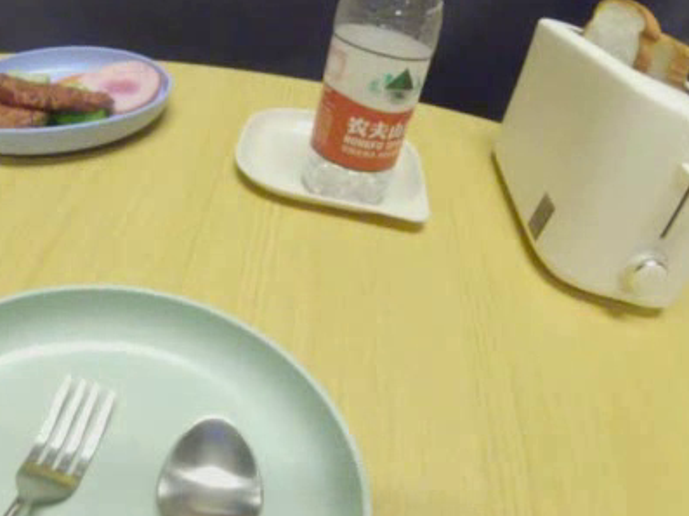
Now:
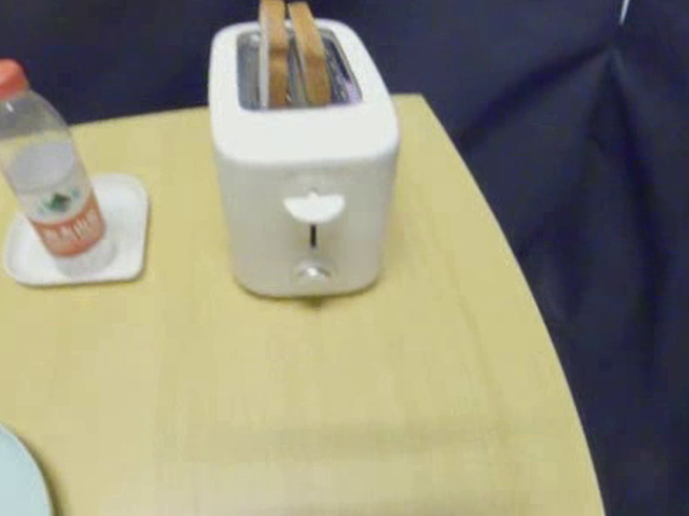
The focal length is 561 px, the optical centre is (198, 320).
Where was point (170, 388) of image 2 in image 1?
[482, 360]
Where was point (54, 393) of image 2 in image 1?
[317, 329]
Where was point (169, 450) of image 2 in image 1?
[491, 440]
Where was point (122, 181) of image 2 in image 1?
hidden
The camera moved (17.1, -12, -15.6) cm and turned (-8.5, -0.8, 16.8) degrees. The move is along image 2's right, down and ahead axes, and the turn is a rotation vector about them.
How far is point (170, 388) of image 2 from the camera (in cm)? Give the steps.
In image 1: (482, 360)
Lens distortion: too large to triangulate
Depth by eye ≈ 42.3 cm
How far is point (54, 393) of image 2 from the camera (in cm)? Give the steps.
In image 1: (317, 329)
Lens distortion: too large to triangulate
Depth by eye ≈ 43.1 cm
